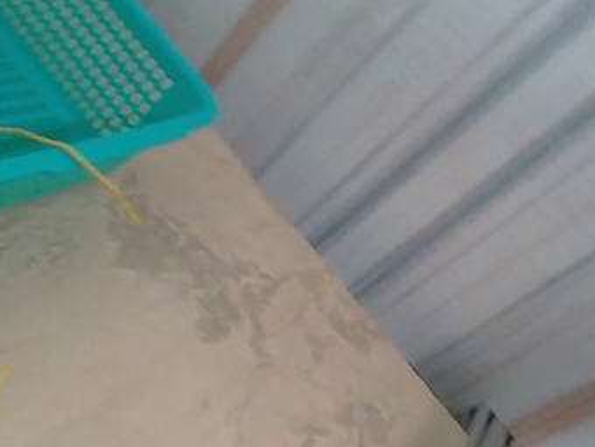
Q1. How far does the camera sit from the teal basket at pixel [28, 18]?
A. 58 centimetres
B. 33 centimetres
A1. A

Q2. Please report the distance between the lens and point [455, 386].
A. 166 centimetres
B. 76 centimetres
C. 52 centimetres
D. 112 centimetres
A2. B

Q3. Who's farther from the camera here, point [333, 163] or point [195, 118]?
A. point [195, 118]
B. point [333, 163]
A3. B

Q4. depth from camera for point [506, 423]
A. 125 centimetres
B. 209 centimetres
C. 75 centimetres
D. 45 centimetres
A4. C

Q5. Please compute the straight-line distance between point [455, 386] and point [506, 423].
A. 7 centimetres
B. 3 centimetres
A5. A

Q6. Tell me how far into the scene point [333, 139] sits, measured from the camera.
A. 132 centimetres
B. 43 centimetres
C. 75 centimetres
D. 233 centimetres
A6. C

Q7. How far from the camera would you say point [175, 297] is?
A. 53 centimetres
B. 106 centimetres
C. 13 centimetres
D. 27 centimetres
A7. A

